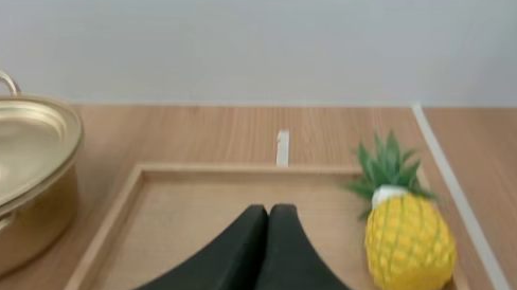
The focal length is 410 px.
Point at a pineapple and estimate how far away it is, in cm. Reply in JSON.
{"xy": [410, 245], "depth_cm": 25.0}
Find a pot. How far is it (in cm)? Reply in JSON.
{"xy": [29, 134], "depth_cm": 32.4}
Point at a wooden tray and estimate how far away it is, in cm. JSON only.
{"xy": [172, 207], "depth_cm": 34.3}
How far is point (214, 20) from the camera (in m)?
0.454
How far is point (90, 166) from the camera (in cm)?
40.1
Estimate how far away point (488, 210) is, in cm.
36.5
